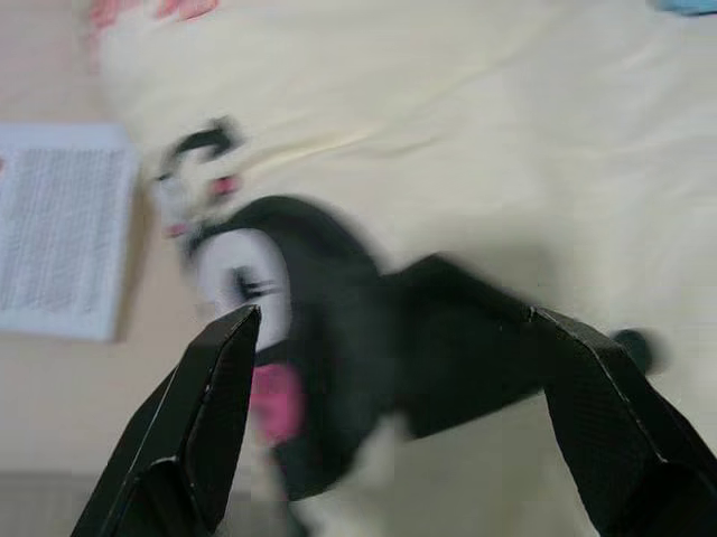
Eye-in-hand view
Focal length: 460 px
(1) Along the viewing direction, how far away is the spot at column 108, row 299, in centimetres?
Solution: 24
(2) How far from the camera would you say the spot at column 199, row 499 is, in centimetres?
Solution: 7
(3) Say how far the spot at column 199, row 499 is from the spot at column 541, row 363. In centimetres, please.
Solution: 8
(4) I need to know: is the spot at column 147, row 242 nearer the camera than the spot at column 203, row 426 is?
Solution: Nope.
